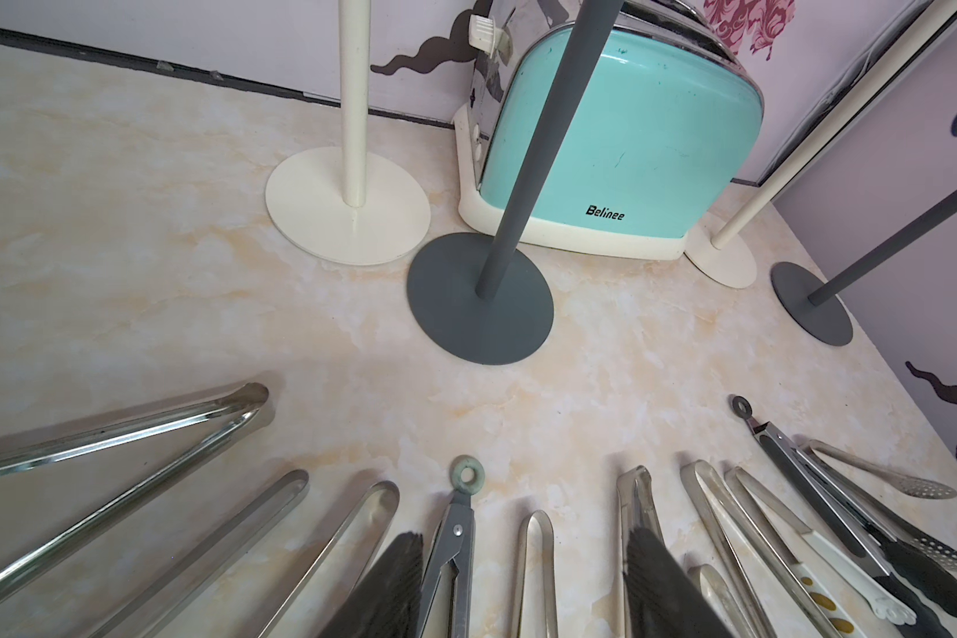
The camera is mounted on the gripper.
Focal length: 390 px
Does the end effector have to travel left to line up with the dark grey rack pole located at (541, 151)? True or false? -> False.
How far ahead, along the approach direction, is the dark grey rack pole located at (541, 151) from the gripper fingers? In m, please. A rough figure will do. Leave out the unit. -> 0.21
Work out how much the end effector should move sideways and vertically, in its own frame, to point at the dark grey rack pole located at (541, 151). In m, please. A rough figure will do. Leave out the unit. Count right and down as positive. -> (0.01, -0.07)
